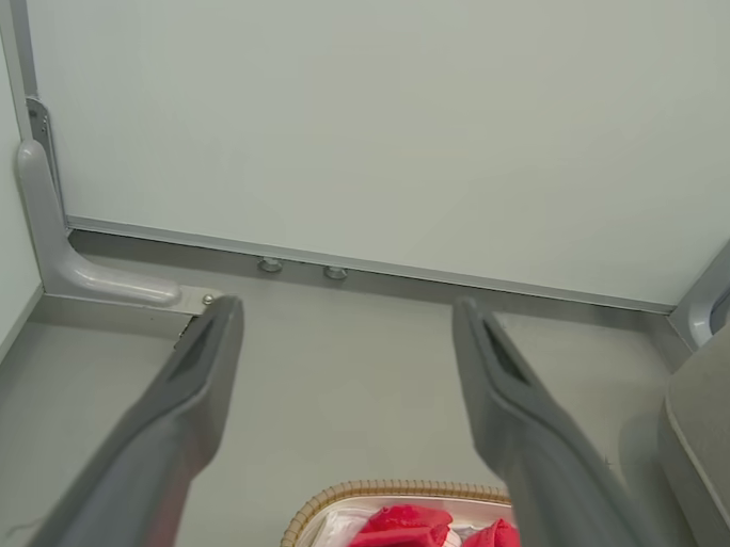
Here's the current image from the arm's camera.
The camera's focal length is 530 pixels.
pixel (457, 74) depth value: 59.7 cm
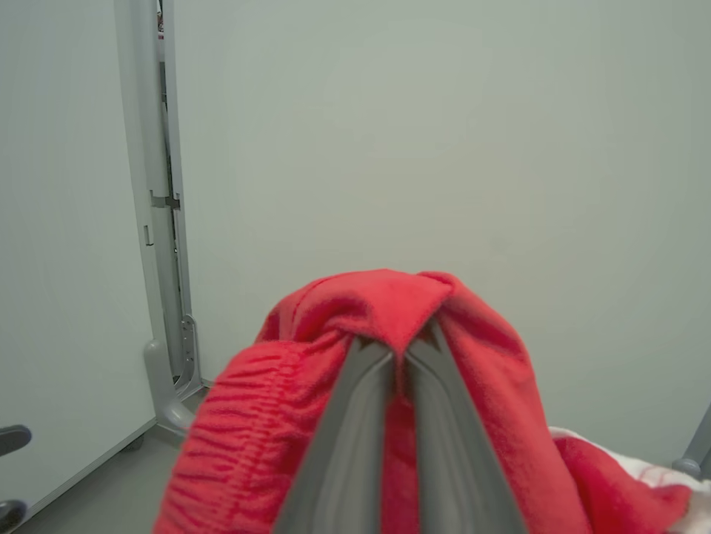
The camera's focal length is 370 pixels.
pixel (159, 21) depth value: 58.2 cm
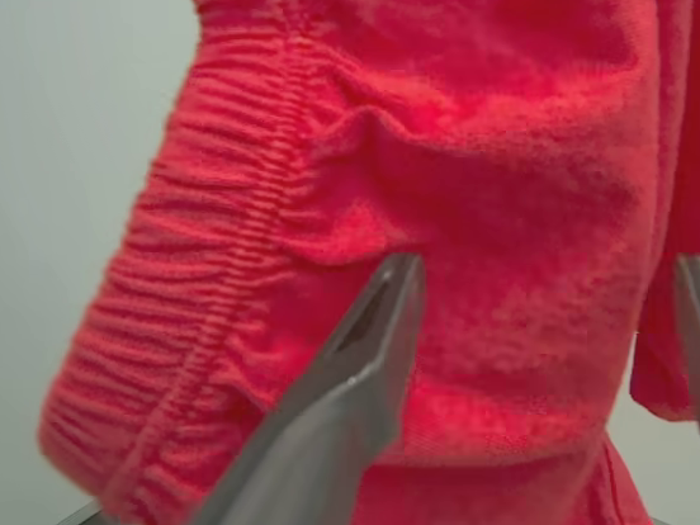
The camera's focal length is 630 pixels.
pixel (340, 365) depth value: 9.3 cm
